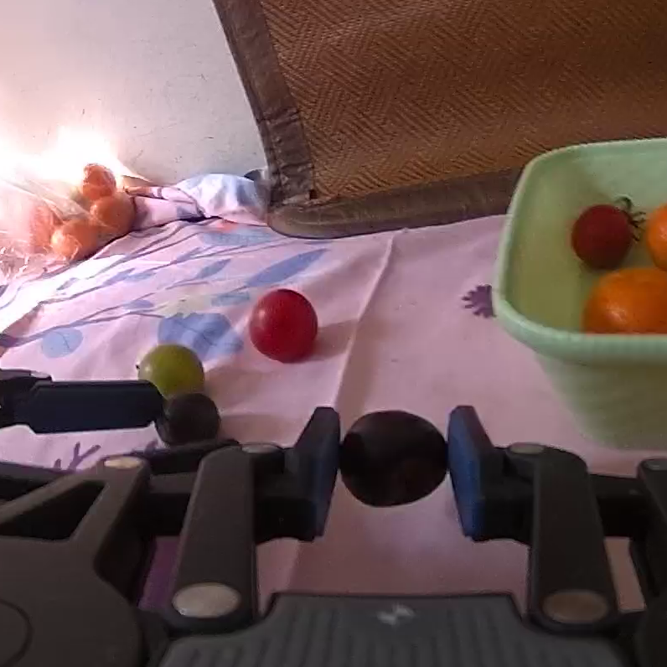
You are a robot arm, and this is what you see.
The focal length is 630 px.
From the image, the width of the red tomato at (281, 328) is estimated at 1.1 inches.
When the red tomato at (281, 328) and the light green basket at (658, 393) are compared by distance to the camera, the closer is the light green basket.
The distance of the light green basket at (658, 393) from the red tomato at (281, 328) is about 6.1 inches.
